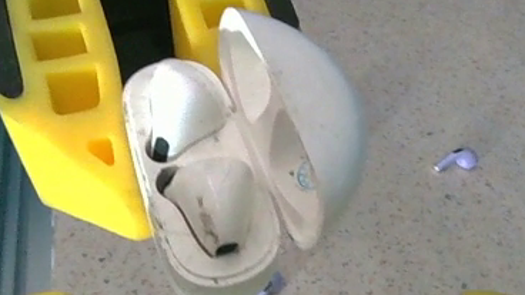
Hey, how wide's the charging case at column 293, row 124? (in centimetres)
4.0

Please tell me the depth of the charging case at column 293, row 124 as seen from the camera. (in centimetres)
9.1

